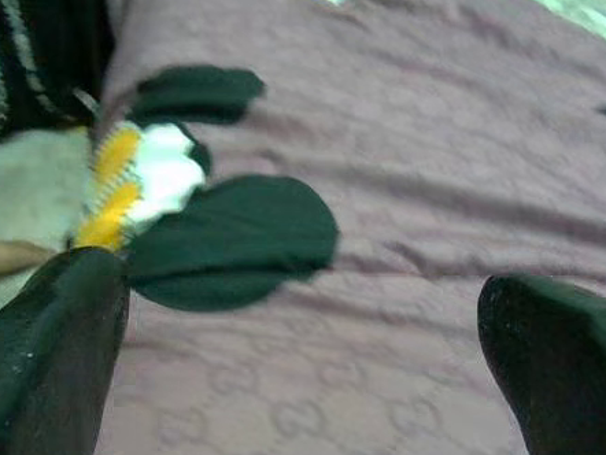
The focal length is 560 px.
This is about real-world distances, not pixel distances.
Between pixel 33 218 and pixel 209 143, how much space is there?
2.242ft

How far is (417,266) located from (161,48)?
29.9cm

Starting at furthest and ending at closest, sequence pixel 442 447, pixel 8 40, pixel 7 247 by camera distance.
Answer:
pixel 8 40, pixel 7 247, pixel 442 447

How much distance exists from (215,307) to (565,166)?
8.77 inches

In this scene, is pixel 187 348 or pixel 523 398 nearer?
pixel 523 398

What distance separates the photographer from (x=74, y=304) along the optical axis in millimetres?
74

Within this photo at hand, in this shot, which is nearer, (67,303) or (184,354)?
(67,303)

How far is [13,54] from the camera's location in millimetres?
941

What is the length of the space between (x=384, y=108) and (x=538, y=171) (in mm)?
103

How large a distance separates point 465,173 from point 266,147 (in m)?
0.105

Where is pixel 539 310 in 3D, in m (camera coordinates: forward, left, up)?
(0.086, -0.036, -0.013)

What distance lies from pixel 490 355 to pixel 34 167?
103.0cm

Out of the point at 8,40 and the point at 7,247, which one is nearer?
the point at 7,247

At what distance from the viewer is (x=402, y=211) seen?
0.262m

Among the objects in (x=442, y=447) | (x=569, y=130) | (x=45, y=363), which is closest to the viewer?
(x=45, y=363)

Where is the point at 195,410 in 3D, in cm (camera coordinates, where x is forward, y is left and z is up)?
(16.4, 3.3, -5.5)

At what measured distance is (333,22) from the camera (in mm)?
495

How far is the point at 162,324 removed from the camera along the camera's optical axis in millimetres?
203

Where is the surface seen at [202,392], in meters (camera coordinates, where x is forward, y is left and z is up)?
(0.170, 0.032, -0.052)

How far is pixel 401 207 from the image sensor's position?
265mm

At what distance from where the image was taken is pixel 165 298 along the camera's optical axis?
22.1 centimetres

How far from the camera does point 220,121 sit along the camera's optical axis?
1.127 feet

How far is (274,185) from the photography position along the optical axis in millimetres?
277
